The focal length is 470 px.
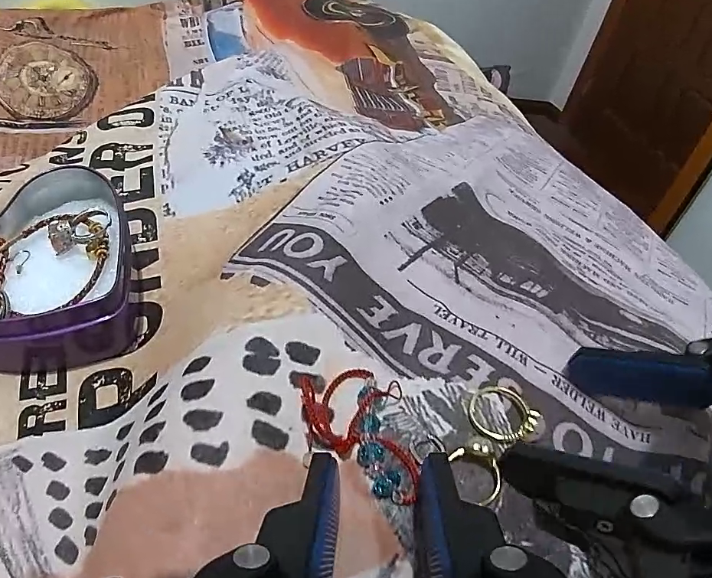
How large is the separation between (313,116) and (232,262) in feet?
0.451

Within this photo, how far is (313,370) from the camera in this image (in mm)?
146

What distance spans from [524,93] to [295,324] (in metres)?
2.184

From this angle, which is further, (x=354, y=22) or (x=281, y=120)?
(x=354, y=22)

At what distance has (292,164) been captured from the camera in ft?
0.828

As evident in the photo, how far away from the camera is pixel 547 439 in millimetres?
138

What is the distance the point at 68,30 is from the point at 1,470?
583 mm

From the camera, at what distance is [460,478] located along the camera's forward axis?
4.91 inches

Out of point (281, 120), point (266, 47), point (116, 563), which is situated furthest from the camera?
point (266, 47)

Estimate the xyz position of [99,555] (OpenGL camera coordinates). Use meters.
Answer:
(-0.074, -0.072, -0.103)

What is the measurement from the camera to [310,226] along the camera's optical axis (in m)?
0.194

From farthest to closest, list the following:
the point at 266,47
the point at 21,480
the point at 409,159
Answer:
the point at 266,47 → the point at 409,159 → the point at 21,480

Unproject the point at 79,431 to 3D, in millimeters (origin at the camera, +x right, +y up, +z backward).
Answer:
(-106, -50, -150)

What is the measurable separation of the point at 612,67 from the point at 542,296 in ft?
6.687

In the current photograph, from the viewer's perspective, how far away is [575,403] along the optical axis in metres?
0.151

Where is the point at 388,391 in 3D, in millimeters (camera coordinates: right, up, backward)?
(10, -32, -147)

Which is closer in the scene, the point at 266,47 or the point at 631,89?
the point at 266,47

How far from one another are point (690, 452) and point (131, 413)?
20.1 cm

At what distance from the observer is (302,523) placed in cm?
8.8

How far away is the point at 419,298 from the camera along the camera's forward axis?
18.3 centimetres

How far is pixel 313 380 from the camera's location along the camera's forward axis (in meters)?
0.144

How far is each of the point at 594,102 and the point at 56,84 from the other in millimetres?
2067

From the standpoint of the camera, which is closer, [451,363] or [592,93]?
[451,363]
